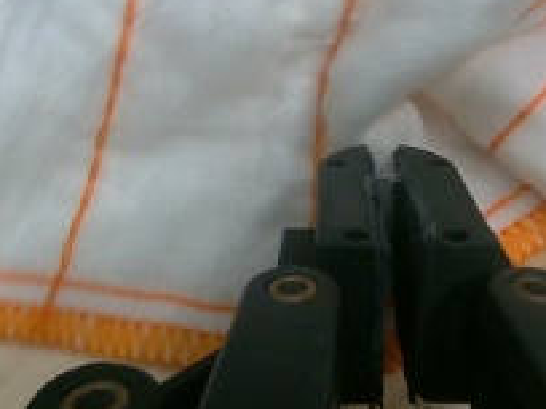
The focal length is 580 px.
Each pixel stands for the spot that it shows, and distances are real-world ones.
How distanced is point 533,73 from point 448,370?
1.99 inches

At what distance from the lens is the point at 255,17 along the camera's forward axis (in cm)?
10.8

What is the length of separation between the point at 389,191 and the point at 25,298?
0.237 feet

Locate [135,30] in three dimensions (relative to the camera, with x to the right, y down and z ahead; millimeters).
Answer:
(-25, -33, 110)

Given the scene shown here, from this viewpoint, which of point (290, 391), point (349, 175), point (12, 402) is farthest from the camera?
point (12, 402)

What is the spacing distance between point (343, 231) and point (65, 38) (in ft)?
0.223

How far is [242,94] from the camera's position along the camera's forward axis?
10.6 cm

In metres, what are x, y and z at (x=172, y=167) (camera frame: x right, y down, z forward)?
(-0.017, -0.007, 0.103)

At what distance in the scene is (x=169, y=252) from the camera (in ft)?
0.323

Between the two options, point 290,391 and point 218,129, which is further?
point 218,129

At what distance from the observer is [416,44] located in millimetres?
97

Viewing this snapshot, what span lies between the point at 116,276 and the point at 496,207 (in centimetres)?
6.5

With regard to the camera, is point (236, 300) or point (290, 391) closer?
point (290, 391)

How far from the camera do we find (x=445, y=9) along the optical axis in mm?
95

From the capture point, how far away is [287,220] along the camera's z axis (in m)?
0.098

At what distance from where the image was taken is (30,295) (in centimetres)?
11.5

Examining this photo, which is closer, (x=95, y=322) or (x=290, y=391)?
(x=290, y=391)

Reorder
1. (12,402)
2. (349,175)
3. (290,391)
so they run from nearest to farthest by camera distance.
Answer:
(290,391)
(349,175)
(12,402)

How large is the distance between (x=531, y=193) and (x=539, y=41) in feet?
0.086

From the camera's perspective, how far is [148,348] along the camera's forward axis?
0.095 metres

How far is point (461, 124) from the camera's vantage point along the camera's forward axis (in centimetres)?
9.9

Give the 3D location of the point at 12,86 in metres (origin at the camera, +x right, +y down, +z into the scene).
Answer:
(-0.047, -0.021, 0.108)
